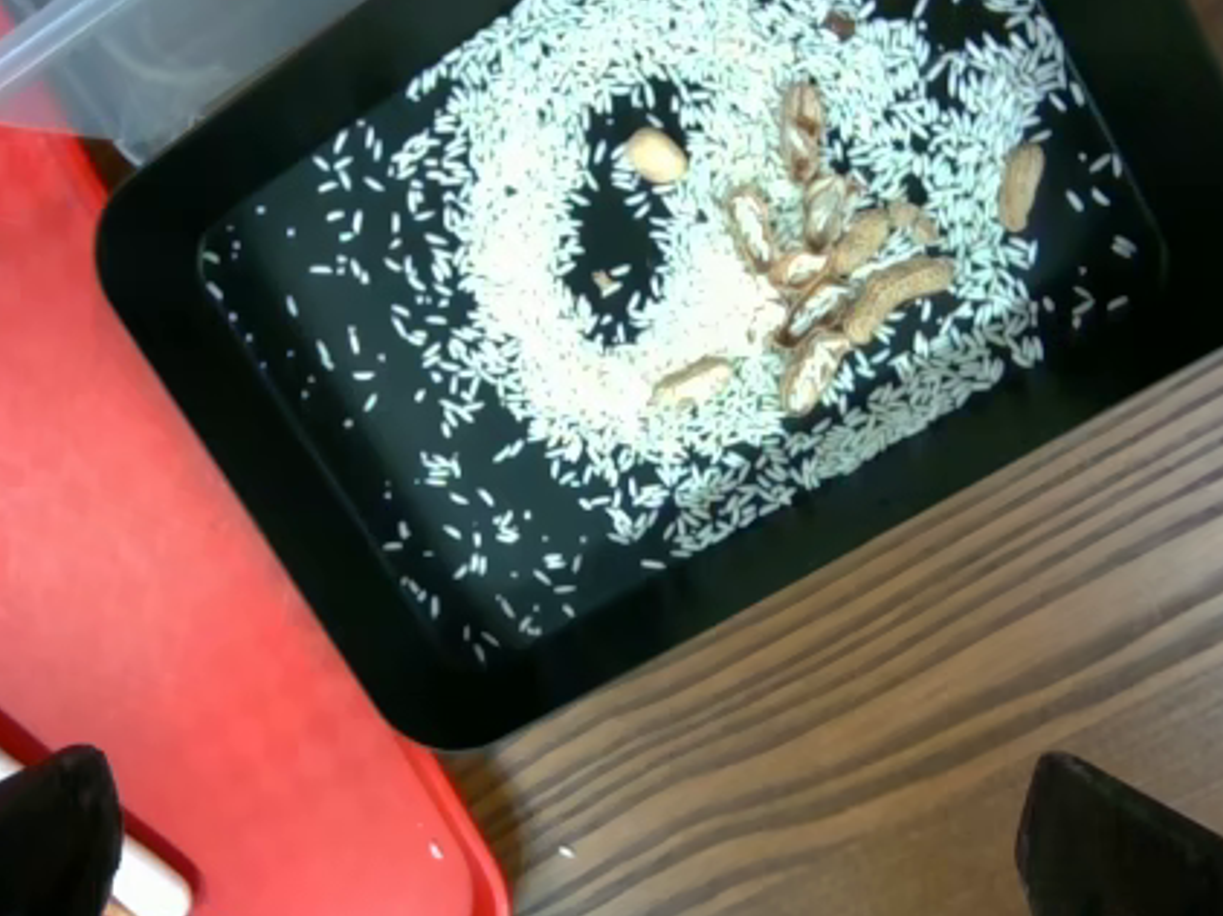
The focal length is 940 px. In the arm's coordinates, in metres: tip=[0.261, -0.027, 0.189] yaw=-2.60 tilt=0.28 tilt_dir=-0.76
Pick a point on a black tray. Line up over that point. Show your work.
Black tray: pixel (1209, 195)
Where the gripper would land: (621, 465)
Gap right in the picture ≈ 0.153 m
Gap up in the picture ≈ 0.078 m
Picture right, in the arm's axes = (cos(yaw), sin(yaw)) = (cos(-2.60), sin(-2.60)) = (-0.857, -0.516)
Picture up, in the arm's axes = (-sin(yaw), cos(yaw)) = (0.516, -0.857)
Move = gap right * picture right + gap up * picture up = 0.153 * (-0.857, -0.516) + 0.078 * (0.516, -0.857) = (-0.091, -0.146) m
Target = tip + move = (0.261, -0.027) + (-0.091, -0.146) = (0.170, -0.173) m
Length of the move = sqrt((-0.091)^2 + (-0.146)^2) = 0.172 m
Lined up to begin with (within 0.02 m)? 0.172 >= 0.02, so no
